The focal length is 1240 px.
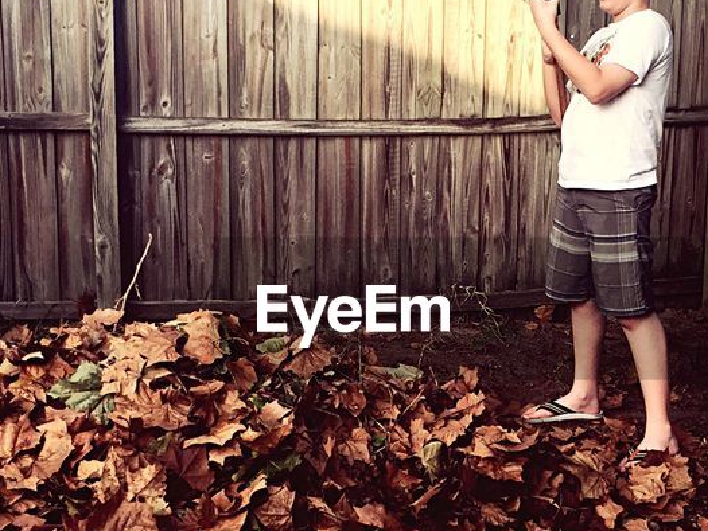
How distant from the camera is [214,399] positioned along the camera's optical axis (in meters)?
3.98

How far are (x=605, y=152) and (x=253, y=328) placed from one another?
1.54 m

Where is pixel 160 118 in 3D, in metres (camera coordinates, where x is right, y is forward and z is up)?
(-1.01, 6.69, 0.77)

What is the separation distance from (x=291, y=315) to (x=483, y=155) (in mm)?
1400

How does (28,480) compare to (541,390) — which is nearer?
(28,480)

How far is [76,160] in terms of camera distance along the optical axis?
262 inches

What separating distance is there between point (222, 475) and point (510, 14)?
3920 mm

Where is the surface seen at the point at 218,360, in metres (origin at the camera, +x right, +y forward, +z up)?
(-0.45, 4.24, -0.32)

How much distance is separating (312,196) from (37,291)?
1543mm

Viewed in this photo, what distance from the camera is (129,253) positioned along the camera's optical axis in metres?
6.77

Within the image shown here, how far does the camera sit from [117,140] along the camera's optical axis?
6625 mm

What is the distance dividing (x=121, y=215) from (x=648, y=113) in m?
3.10

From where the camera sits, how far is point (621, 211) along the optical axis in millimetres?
4774

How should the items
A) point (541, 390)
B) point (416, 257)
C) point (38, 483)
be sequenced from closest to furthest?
point (38, 483)
point (541, 390)
point (416, 257)

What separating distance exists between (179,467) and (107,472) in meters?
0.21

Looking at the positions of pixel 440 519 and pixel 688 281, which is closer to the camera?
pixel 440 519

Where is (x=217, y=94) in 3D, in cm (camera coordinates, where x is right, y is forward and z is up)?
(-71, 670, 90)

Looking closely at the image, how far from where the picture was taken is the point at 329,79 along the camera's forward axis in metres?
6.76

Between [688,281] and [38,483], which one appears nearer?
[38,483]

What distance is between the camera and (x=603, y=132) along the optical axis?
474cm

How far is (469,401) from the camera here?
16.1 feet

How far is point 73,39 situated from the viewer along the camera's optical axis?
6567mm

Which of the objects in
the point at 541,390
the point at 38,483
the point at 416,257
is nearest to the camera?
the point at 38,483
